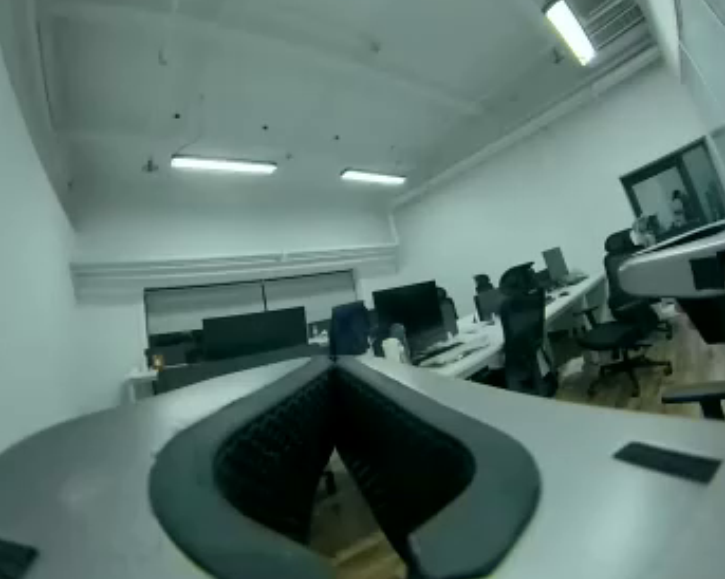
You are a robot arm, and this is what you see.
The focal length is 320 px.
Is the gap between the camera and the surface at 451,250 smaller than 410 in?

yes

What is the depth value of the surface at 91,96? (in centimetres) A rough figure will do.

roughly 202 cm

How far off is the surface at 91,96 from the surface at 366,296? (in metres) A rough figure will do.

roughly 4.95 m

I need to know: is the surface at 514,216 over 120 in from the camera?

yes

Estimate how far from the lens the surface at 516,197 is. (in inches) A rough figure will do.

roughly 170 in

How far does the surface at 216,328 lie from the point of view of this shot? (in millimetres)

roughly 1568 mm

